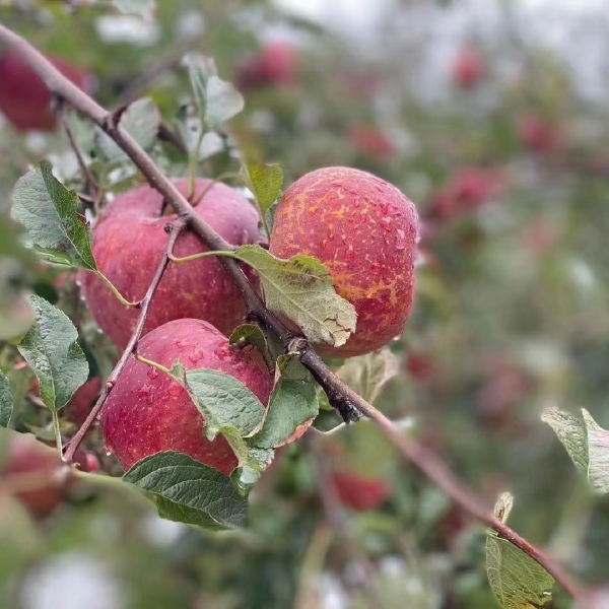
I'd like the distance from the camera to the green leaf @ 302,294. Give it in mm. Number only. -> 545
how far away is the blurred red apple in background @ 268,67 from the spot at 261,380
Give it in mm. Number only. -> 1062
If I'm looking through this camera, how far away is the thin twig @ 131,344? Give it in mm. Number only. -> 543
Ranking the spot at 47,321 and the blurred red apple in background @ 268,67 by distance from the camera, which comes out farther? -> blurred red apple in background @ 268,67
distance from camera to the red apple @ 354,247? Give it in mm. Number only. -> 556
